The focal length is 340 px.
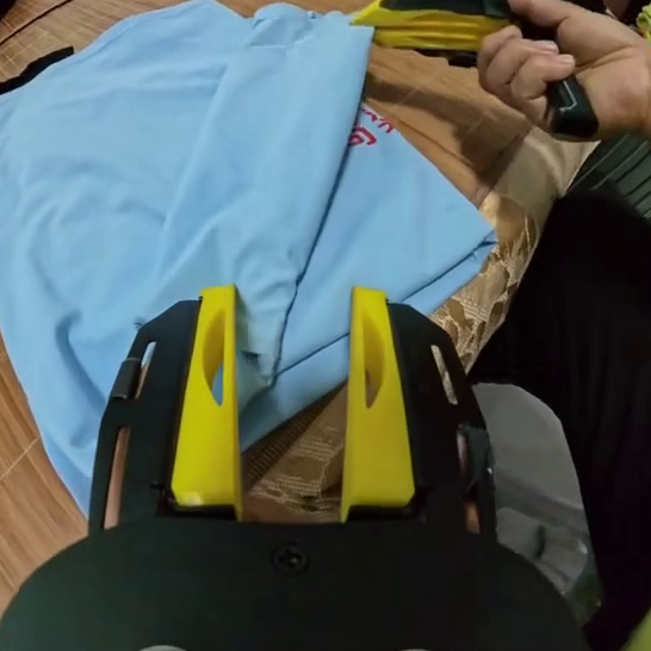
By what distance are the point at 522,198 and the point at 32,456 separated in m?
0.441

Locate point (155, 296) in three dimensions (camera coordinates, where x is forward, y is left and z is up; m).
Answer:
(0.185, 0.102, 0.017)

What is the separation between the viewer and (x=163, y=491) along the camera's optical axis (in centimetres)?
6.1

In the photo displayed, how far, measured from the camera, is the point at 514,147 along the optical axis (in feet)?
0.902

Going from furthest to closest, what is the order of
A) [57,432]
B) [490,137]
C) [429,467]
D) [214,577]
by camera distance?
[490,137], [57,432], [429,467], [214,577]

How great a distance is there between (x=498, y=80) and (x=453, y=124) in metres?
0.107

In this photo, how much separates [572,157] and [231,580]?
0.489 metres

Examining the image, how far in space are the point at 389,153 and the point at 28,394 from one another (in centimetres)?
31.4

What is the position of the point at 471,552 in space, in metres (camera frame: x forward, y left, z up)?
(0.051, -0.027, -0.041)

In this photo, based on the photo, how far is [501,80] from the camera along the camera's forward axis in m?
0.168

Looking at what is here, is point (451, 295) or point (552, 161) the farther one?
point (552, 161)

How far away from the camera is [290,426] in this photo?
191 millimetres

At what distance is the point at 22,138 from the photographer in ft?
0.634

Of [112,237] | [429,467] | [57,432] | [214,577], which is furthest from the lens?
[112,237]

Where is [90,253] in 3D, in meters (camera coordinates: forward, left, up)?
(0.190, 0.160, 0.047)

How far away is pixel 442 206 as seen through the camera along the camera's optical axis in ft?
0.760

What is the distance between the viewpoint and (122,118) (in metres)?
0.217

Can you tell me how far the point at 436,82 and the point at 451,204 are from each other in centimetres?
17.5

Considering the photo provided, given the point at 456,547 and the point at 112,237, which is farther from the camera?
the point at 112,237

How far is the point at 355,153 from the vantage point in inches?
9.25

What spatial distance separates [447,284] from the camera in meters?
0.217

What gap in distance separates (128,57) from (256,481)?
0.396 m
